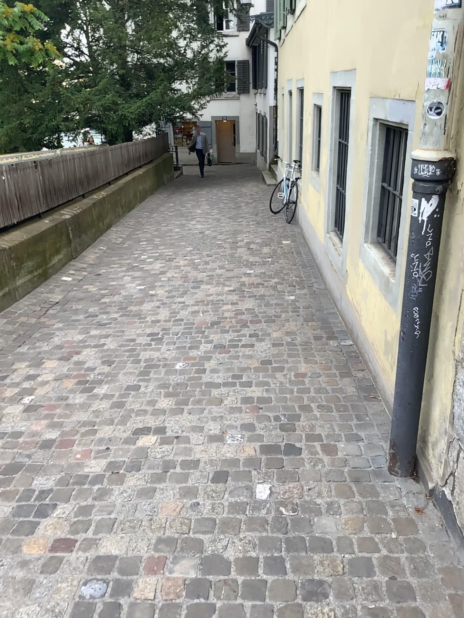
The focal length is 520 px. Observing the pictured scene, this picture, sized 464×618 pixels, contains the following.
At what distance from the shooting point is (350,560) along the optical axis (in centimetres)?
186

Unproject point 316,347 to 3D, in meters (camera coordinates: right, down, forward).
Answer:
(0.61, 0.32, 3.65)

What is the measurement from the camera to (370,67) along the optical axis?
306cm

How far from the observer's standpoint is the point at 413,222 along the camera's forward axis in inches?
74.4

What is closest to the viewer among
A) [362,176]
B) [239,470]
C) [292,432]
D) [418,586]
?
[418,586]

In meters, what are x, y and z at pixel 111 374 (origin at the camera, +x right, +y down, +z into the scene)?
(-0.80, 0.48, 3.43)

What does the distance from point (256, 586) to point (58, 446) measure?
52.7 inches

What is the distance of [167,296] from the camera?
4977mm

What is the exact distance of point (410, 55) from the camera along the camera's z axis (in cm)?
243

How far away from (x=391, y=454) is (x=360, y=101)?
232 cm

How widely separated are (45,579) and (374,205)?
8.94ft

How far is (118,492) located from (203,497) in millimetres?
383

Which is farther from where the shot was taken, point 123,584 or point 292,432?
point 292,432

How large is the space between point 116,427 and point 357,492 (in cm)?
132

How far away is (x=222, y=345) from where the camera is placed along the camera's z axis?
3.81 m

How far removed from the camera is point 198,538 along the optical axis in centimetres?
200

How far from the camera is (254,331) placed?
4039mm

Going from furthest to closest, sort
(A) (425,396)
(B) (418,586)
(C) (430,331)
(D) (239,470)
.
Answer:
(D) (239,470) > (A) (425,396) > (C) (430,331) > (B) (418,586)

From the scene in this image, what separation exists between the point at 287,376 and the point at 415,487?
47.1 inches

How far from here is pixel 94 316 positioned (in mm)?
4543

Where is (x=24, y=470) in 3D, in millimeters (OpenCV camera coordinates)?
(-994, 811, 2477)

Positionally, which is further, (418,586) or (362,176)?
(362,176)

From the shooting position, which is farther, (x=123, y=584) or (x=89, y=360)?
(x=89, y=360)
